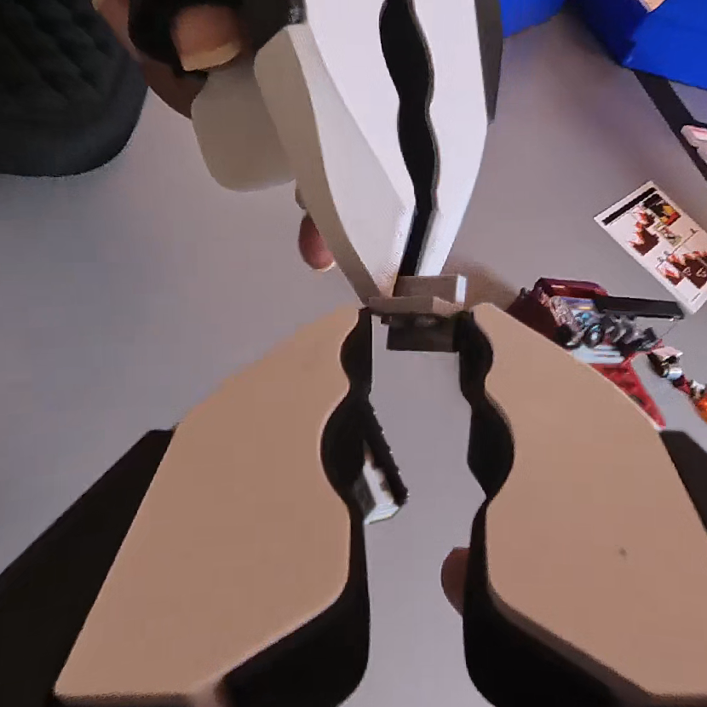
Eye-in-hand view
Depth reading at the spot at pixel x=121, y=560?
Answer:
About 0.079 m
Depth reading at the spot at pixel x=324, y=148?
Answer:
About 0.135 m
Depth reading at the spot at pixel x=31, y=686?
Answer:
About 0.066 m
